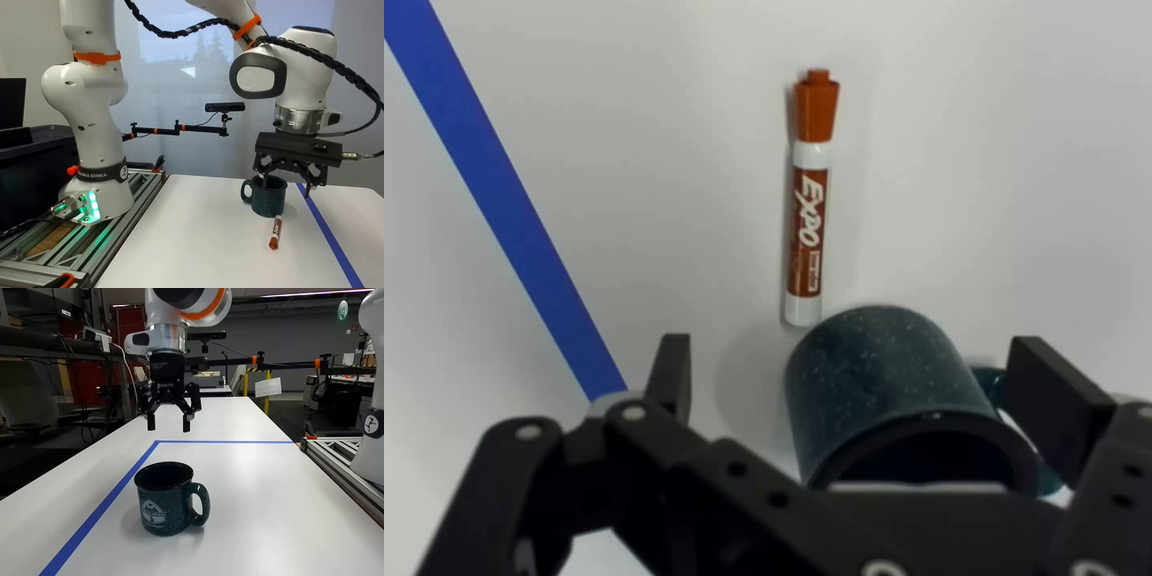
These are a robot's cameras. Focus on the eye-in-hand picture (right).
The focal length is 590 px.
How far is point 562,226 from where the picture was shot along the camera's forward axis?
0.266 meters

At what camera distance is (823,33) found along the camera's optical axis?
0.236 meters

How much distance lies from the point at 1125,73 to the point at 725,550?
259mm

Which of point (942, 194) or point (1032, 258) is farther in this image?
point (1032, 258)

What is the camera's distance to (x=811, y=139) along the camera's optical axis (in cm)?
25.1

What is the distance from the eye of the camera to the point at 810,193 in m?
0.263

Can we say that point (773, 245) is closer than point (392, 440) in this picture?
Yes

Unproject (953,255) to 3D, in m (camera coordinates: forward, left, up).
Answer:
(0.292, -0.090, 0.016)

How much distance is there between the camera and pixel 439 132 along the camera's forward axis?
0.240 meters

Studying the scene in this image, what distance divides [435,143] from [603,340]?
12.0cm

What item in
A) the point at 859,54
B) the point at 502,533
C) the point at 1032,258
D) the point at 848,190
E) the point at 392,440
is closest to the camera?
the point at 502,533

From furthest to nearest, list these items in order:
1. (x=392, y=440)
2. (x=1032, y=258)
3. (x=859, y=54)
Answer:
(x=392, y=440) → (x=1032, y=258) → (x=859, y=54)

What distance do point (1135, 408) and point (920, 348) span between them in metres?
0.147

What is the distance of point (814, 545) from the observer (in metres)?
0.074

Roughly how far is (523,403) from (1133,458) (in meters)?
0.292

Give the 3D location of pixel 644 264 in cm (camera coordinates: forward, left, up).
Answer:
(27.9, 6.0, 1.1)

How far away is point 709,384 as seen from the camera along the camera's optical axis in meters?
0.318

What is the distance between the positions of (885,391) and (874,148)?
0.106 m

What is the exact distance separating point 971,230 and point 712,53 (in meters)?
0.145

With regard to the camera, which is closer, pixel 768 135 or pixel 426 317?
pixel 768 135

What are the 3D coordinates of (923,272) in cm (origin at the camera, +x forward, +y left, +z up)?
(29.5, -7.6, 0.8)

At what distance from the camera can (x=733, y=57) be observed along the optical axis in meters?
0.237

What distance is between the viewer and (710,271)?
0.284 metres
